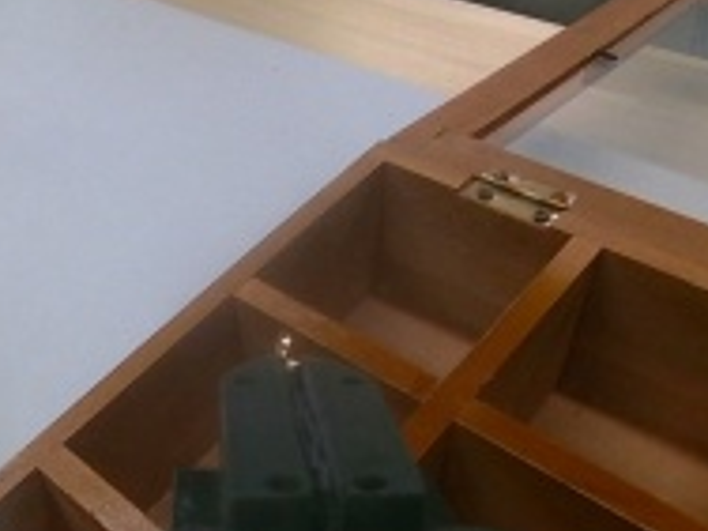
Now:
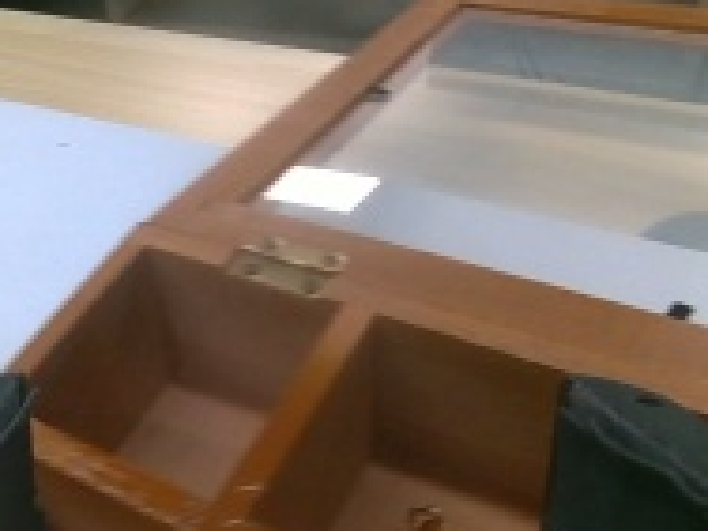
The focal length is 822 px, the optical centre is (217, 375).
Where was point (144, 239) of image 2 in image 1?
[383, 155]
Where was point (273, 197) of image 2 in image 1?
[498, 139]
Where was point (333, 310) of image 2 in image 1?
[562, 240]
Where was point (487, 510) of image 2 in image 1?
[662, 449]
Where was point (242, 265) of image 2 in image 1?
[477, 190]
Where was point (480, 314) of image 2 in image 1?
[703, 262]
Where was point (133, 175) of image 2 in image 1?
[343, 107]
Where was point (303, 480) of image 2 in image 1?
[513, 382]
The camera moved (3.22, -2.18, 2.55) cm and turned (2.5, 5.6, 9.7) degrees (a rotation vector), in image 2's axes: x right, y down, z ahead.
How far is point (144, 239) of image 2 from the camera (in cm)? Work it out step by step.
In image 1: (383, 155)
Lens distortion: small
Without the rotation = (383, 155) rotated by (-2.5, -5.6, -9.7) degrees = (264, 178)
Shift in x = 264 - 144 = 120 px
Pixels from centre = 264 - 217 = 47 px
Depth = (focal length * move right - pixels from centre * move ahead) / shift = (822 * 3.22 - 47 * 2.55) / 120 = (2646.84 - 119.85) / 120 = 2526.99 / 120 = 21.1 cm
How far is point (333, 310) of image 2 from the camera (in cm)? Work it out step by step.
In image 1: (562, 240)
Lens distortion: small
Without the rotation = (562, 240) rotated by (-2.5, -5.6, -9.7) degrees = (446, 233)
Shift in x = 446 - 333 = 113 px
Pixels from centre = 446 - 217 = 229 px
Depth = (focal length * move right - pixels from centre * move ahead) / shift = (822 * 3.22 - 229 * 2.55) / 113 = (2646.84 - 583.95) / 113 = 2062.89 / 113 = 18.3 cm
